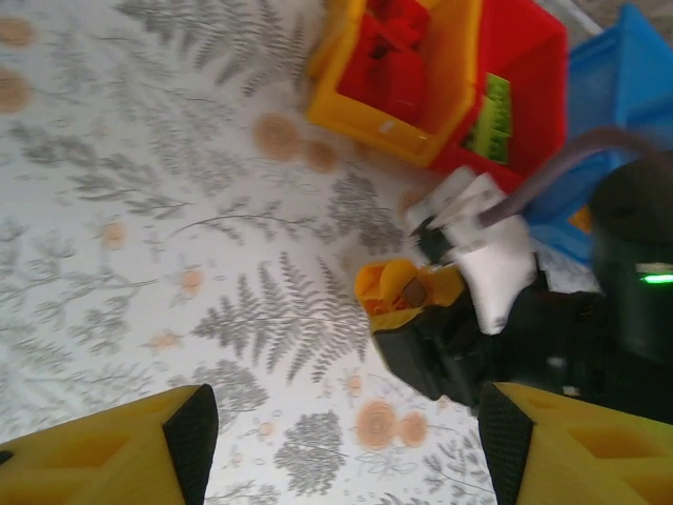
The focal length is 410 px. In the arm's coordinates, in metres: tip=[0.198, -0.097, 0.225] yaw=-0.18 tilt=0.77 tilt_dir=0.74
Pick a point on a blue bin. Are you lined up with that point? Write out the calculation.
Blue bin: at (620, 76)
Going straight down, the gripper lands at: (187, 343)
Gap right in the image ≈ 0.366 m
Gap up in the image ≈ 0.237 m
Image right, in the arm's axes = (cos(yaw), sin(yaw)) = (cos(-0.18), sin(-0.18)) = (0.984, -0.179)
Image up, in the arm's axes = (-sin(yaw), cos(yaw)) = (0.179, 0.984)
Move = gap right · image right + gap up · image up = 0.366 · (0.984, -0.179) + 0.237 · (0.179, 0.984) = (0.403, 0.168) m
Goal = tip + move = (0.198, -0.097) + (0.403, 0.168) = (0.601, 0.071) m
Length of the move = √(0.403² + 0.168²) = 0.437 m
Lined up (within 0.02 m)? 0.437 ≥ 0.02, so no
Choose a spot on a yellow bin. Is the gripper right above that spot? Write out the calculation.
Yellow bin: at (449, 47)
Going straight down, the gripper lands at: (187, 343)
Gap right in the image ≈ 0.200 m
Gap up in the image ≈ 0.247 m
Image right, in the arm's axes = (cos(yaw), sin(yaw)) = (cos(-0.18), sin(-0.18)) = (0.984, -0.179)
Image up, in the arm's axes = (-sin(yaw), cos(yaw)) = (0.179, 0.984)
Move = gap right · image right + gap up · image up = 0.200 · (0.984, -0.179) + 0.247 · (0.179, 0.984) = (0.241, 0.207) m
Goal = tip + move = (0.198, -0.097) + (0.241, 0.207) = (0.439, 0.110) m
Length of the move = √(0.241² + 0.207²) = 0.318 m
Lined up (within 0.02 m)? 0.318 ≥ 0.02, so no
